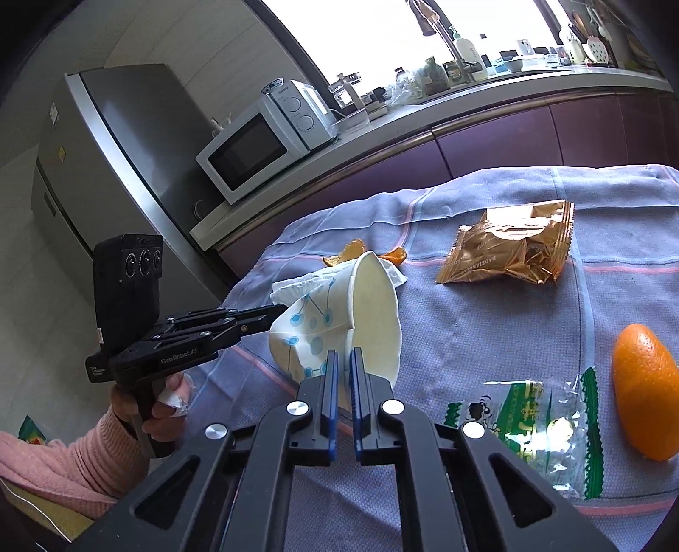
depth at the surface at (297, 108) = 64.6 centimeters
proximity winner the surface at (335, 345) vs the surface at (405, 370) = the surface at (335, 345)
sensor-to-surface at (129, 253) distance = 14.3 centimeters
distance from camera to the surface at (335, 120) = 86.5 centimeters
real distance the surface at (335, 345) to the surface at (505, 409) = 9.1 centimeters
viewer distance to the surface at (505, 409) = 8.8 centimeters
